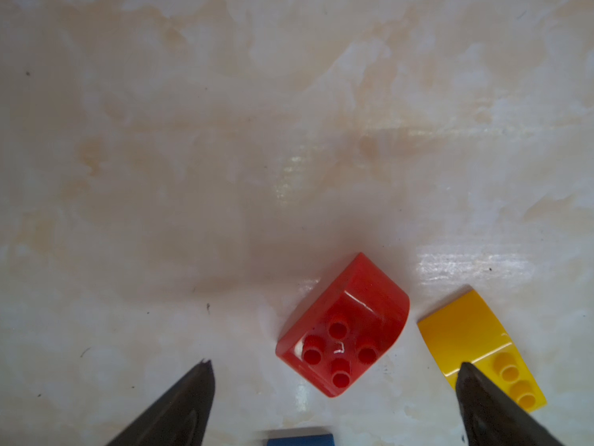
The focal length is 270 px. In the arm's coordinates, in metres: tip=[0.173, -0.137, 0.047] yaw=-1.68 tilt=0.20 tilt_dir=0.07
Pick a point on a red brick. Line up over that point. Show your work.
Red brick: at (343, 344)
Spot straight below the gripper: (333, 341)
Offset right in the picture ≈ 0.004 m
Offset up in the picture ≈ -0.002 m
Picture right, in the arm's axes = (cos(yaw), sin(yaw)) = (cos(-1.68), sin(-1.68)) = (-0.109, -0.994)
Picture up, in the arm's axes = (-sin(yaw), cos(yaw)) = (0.994, -0.109)
Move = offset right × picture right + offset up × picture up = 0.004 × (-0.109, -0.994) + (-0.002) × (0.994, -0.109) = (-0.002, -0.004) m
Target = tip + move = (0.173, -0.137) + (-0.002, -0.004) = (0.171, -0.141) m
Distance to move = √((-0.002)² + (-0.004)²) = 0.004 m
Lined up before moving (within 0.02 m)? 0.004 < 0.02, so yes
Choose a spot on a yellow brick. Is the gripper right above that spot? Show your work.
Yellow brick: at (466, 332)
Spot straight below the gripper: (333, 341)
Offset right in the picture ≈ 0.058 m
Offset up in the picture ≈ -0.001 m
Picture right, in the arm's axes = (cos(yaw), sin(yaw)) = (cos(-1.68), sin(-1.68)) = (-0.109, -0.994)
Picture up, in the arm's axes = (-sin(yaw), cos(yaw)) = (0.994, -0.109)
Move = offset right × picture right + offset up × picture up = 0.058 × (-0.109, -0.994) + (-0.001) × (0.994, -0.109) = (-0.007, -0.058) m
Target = tip + move = (0.173, -0.137) + (-0.007, -0.058) = (0.166, -0.195) m
Distance to move = √((-0.007)² + (-0.058)²) = 0.058 m
Lined up (within 0.02 m)? 0.058 ≥ 0.02, so no
